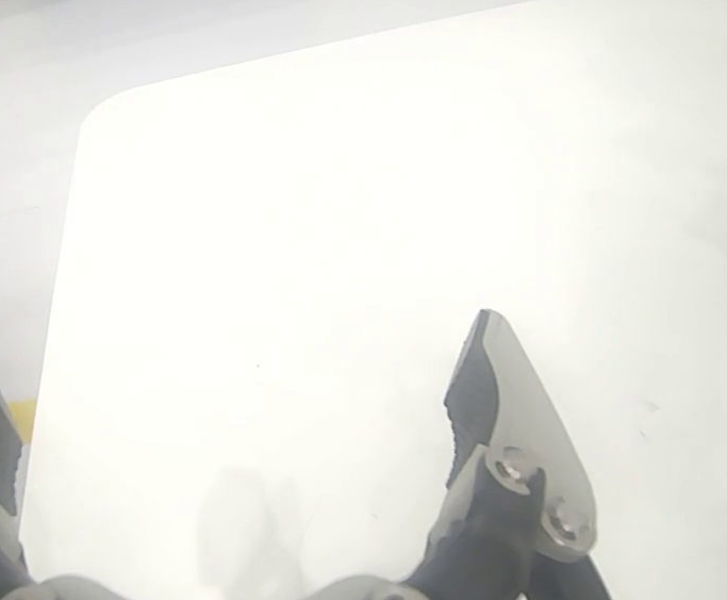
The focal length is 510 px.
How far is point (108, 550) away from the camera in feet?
0.70

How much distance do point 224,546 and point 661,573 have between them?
0.574ft

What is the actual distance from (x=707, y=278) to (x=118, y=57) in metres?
1.96

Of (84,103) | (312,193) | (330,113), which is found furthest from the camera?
(84,103)

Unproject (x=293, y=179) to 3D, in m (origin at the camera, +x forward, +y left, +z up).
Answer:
(0.355, 0.048, 0.084)

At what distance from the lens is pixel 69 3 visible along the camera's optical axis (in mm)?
1960

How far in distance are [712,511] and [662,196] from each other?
0.18 metres

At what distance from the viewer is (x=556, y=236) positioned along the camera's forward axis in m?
0.33

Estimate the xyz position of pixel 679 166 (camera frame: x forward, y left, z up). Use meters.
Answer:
(0.356, -0.189, 0.081)

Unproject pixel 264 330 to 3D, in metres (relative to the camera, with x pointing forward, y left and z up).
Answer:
(0.286, 0.055, -0.017)

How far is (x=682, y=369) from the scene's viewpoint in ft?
0.91

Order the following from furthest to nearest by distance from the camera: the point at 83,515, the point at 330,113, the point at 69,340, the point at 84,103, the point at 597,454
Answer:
the point at 84,103 → the point at 330,113 → the point at 69,340 → the point at 597,454 → the point at 83,515

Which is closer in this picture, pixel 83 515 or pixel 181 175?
pixel 83 515

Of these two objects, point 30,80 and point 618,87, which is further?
point 30,80

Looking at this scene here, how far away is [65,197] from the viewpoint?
1.28 metres

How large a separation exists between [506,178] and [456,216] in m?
0.05

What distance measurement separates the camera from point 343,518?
0.756 feet

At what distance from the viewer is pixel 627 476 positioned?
0.811ft

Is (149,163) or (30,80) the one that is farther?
(30,80)

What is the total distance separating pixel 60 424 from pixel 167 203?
17.0cm

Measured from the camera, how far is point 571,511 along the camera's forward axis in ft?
0.30

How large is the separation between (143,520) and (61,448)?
2.51 inches

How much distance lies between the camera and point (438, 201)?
34.1 cm
